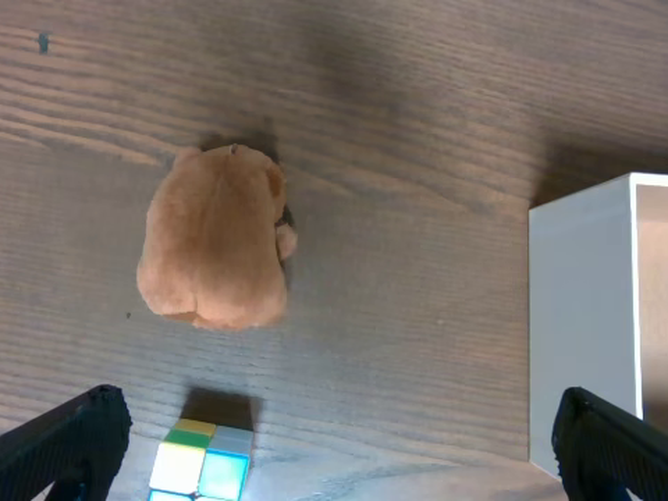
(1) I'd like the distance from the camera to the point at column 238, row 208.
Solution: About 0.239 m.
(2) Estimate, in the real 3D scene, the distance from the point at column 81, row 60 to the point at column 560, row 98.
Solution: About 0.360 m.
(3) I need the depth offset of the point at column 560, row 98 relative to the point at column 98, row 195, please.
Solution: About 0.052 m.
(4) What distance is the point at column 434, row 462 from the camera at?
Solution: About 0.316 m.
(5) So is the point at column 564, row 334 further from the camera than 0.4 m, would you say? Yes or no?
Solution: No.
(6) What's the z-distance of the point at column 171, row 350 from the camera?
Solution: About 0.302 m.
